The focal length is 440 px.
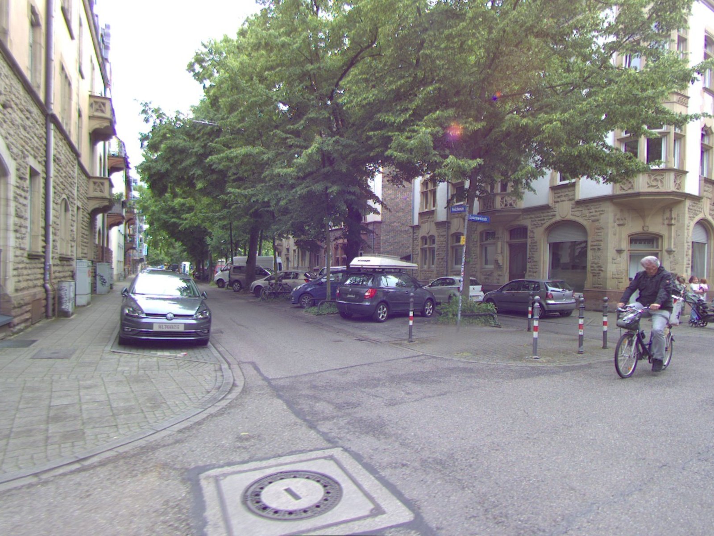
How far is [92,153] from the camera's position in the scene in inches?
889

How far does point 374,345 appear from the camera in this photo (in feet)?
28.6

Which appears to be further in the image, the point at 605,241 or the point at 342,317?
the point at 605,241

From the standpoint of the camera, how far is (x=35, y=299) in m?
10.9

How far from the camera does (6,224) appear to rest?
347 inches

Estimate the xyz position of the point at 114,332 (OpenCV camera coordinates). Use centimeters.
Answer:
(-536, 137, 946)

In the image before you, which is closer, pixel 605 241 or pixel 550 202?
pixel 605 241

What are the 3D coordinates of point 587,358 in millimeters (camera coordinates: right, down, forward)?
(3869, 1465, 7598)

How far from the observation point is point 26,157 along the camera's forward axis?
1023cm

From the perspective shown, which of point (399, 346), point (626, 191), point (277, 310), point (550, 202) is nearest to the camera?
point (399, 346)

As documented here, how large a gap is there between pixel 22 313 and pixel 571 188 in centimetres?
2033

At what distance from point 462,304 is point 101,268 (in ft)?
62.7

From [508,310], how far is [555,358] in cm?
1084

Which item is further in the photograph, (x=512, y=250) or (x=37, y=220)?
(x=512, y=250)

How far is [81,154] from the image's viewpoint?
1903cm

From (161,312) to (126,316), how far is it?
24.8 inches

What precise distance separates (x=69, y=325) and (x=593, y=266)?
19.0m

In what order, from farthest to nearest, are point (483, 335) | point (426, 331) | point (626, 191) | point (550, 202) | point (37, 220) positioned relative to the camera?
1. point (550, 202)
2. point (626, 191)
3. point (37, 220)
4. point (426, 331)
5. point (483, 335)

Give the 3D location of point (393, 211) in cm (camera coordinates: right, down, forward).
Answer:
(305, -461, 3749)

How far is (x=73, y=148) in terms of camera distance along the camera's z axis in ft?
51.1

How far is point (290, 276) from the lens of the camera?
911 inches

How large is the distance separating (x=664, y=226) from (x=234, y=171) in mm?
21522

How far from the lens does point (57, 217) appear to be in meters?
13.8
